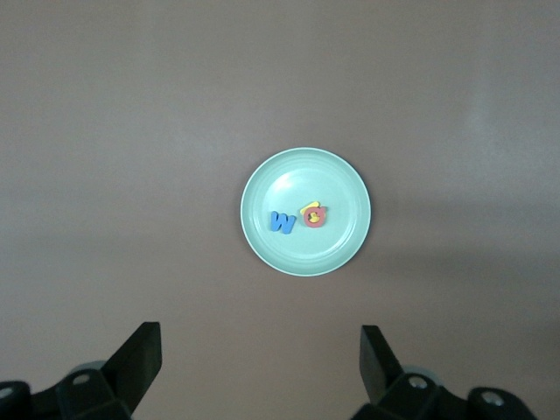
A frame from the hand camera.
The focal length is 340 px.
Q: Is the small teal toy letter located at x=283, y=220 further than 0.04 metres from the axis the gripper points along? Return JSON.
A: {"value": false}
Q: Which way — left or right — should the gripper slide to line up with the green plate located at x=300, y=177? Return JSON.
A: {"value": "right"}
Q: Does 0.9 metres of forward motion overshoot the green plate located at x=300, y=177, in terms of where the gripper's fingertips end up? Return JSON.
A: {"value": true}
